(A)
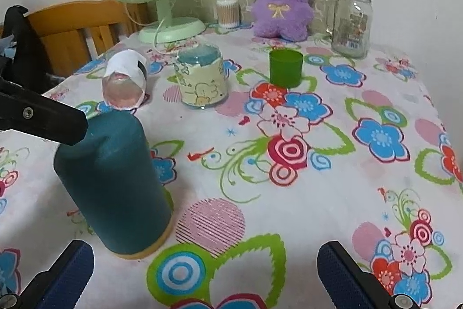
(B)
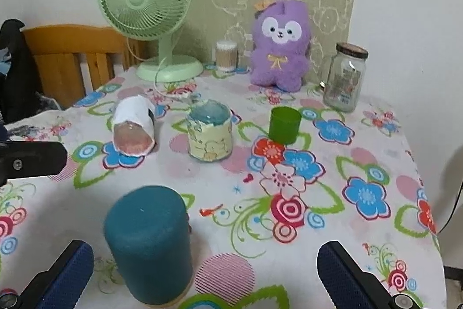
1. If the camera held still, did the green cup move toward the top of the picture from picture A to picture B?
no
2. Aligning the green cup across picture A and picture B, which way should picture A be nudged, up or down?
down
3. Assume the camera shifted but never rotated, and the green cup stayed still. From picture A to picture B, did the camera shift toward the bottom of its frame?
no
